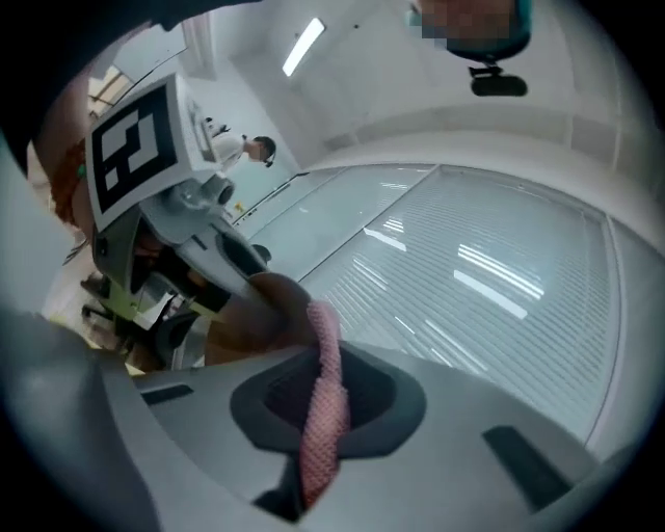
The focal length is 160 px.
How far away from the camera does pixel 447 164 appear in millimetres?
800

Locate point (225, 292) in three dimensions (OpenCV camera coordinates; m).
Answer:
(-0.065, 0.017, 0.084)

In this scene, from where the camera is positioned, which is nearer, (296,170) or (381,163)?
(381,163)

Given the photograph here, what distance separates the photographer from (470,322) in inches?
12.34

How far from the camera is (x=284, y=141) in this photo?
2.862 meters

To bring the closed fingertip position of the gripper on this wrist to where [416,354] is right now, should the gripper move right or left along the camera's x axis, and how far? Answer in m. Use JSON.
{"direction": "right", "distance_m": 0.215}

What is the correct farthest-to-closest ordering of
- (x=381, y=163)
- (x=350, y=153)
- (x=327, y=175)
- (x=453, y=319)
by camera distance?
1. (x=350, y=153)
2. (x=327, y=175)
3. (x=381, y=163)
4. (x=453, y=319)

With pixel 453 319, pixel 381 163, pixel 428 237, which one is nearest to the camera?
pixel 453 319

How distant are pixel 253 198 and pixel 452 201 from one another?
11.782 ft

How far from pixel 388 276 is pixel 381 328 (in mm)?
181

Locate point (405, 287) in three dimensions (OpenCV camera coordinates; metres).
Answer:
(0.230, 0.073, 0.468)

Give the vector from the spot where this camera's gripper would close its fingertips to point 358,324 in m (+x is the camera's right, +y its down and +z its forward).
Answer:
(0.087, 0.132, 0.354)

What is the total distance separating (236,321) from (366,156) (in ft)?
6.987

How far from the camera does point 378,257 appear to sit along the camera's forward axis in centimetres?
59.7

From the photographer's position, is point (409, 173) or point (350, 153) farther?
point (350, 153)

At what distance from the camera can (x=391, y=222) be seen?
2.283 ft

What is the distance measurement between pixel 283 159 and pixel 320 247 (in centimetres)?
335.1

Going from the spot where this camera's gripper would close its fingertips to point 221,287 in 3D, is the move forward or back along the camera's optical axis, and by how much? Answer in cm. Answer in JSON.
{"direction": "back", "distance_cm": 2.5}

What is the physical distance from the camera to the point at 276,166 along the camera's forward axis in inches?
120.05

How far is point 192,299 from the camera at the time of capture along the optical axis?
78 millimetres

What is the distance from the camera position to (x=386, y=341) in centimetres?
39.3

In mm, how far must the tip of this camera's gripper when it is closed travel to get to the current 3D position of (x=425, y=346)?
368

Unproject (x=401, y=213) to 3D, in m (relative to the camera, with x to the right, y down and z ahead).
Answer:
(0.334, -0.248, 0.709)

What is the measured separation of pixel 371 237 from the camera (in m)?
0.690

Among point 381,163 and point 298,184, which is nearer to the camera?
point 381,163

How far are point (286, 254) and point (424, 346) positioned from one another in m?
0.812

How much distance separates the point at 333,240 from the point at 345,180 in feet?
2.968
